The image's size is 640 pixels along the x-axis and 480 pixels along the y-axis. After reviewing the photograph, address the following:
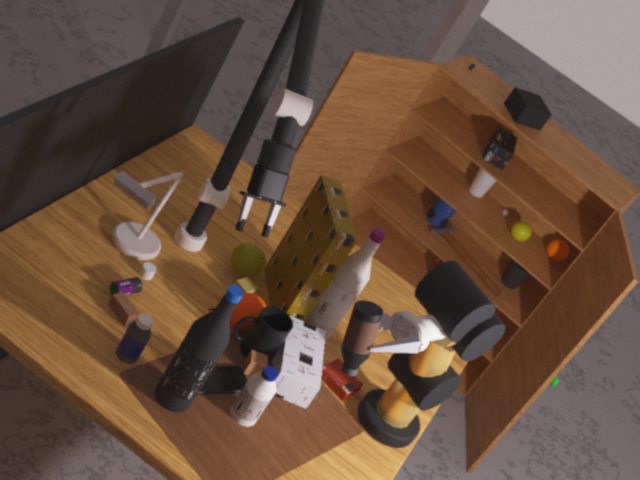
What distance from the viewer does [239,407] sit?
2.15 m

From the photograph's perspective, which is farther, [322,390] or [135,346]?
[322,390]

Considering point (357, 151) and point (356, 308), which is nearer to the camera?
point (356, 308)

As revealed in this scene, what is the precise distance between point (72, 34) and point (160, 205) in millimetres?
1999

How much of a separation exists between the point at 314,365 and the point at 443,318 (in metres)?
0.36

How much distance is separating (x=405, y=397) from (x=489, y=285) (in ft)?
4.26

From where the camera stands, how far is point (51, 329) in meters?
2.12

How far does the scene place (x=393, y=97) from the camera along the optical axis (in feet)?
11.01

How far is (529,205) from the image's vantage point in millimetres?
3318

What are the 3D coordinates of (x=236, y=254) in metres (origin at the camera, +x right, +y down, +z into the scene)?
(-0.189, 0.033, 2.483)

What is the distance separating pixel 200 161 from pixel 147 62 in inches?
18.22

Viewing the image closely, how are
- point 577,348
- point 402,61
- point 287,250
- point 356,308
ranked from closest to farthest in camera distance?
point 356,308 < point 287,250 < point 577,348 < point 402,61

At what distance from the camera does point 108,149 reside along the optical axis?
2.51 meters

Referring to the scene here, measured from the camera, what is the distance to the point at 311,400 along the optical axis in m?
2.27

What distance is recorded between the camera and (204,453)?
2.06 meters

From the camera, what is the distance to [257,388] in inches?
83.26

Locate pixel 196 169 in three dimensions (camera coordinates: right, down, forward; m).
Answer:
(-0.311, -0.177, 2.758)
